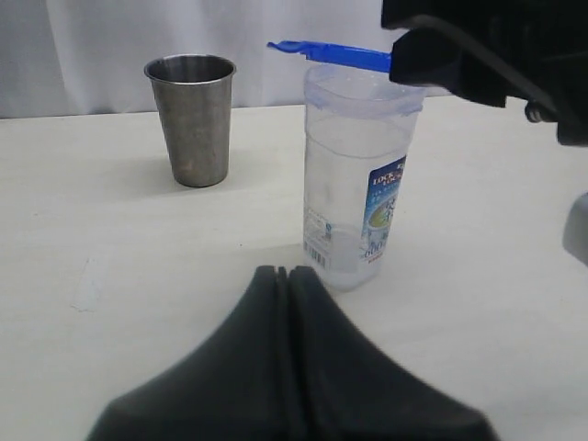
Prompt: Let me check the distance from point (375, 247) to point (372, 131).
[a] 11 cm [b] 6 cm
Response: [a] 11 cm

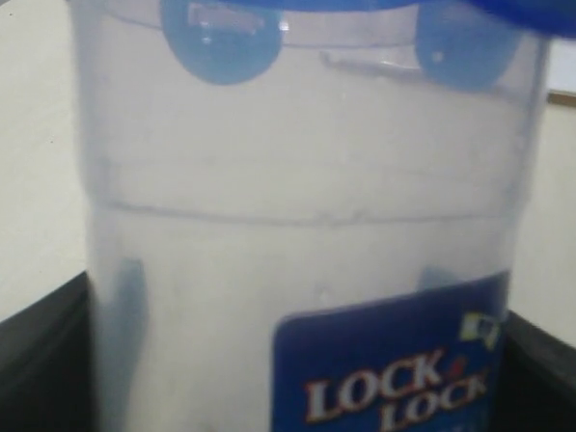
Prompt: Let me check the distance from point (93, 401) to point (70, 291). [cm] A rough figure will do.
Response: 2 cm.

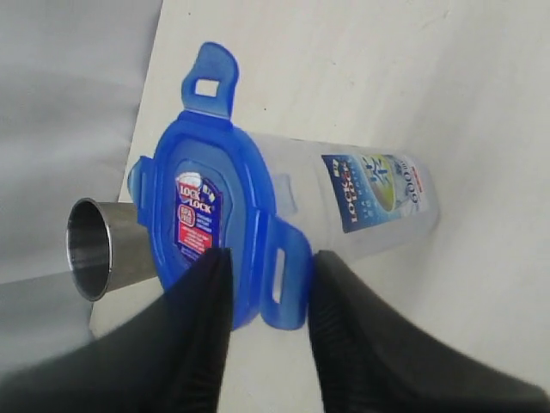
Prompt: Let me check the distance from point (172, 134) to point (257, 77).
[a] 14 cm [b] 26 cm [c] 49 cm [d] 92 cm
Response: [b] 26 cm

